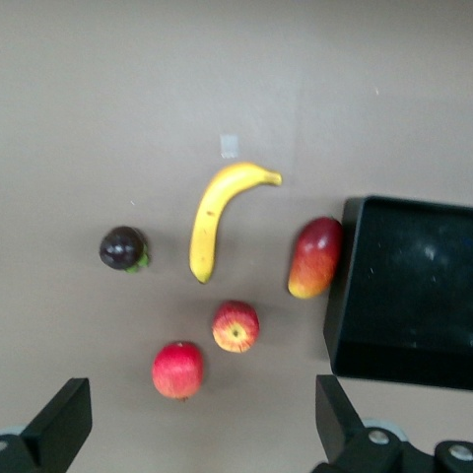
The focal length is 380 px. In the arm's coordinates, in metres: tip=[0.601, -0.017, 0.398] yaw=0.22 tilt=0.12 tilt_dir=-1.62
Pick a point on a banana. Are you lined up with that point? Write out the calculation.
Banana: pixel (236, 177)
Going straight down, the gripper lands at: (231, 227)
Gap right in the image ≈ 0.010 m
Gap up in the image ≈ 0.074 m
Image right, in the arm's axes = (cos(yaw), sin(yaw)) = (cos(0.22), sin(0.22)) = (0.976, 0.218)
Image up, in the arm's axes = (-sin(yaw), cos(yaw)) = (-0.218, 0.976)
Move = gap right × image right + gap up × image up = 0.010 × (0.976, 0.218) + 0.074 × (-0.218, 0.976) = (-0.006, 0.074) m
Target = tip + move = (0.601, -0.017) + (-0.006, 0.074) = (0.595, 0.057) m
Distance to move = √((-0.006)² + 0.074²) = 0.074 m
Lined up (within 0.02 m)? 0.074 ≥ 0.02, so no
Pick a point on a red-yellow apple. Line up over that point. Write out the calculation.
Red-yellow apple: pixel (177, 367)
Going straight down, the gripper lands at: (231, 227)
Gap right in the image ≈ -0.078 m
Gap up in the image ≈ -0.188 m
Image right, in the arm's axes = (cos(yaw), sin(yaw)) = (cos(0.22), sin(0.22)) = (0.976, 0.218)
Image up, in the arm's axes = (-sin(yaw), cos(yaw)) = (-0.218, 0.976)
Move = gap right × image right + gap up × image up = -0.078 × (0.976, 0.218) + (-0.188) × (-0.218, 0.976) = (-0.035, -0.200) m
Target = tip + move = (0.601, -0.017) + (-0.035, -0.200) = (0.566, -0.217) m
Distance to move = √((-0.035)² + (-0.200)²) = 0.203 m
Lined up before moving (within 0.02 m)? 0.203 ≥ 0.02, so no
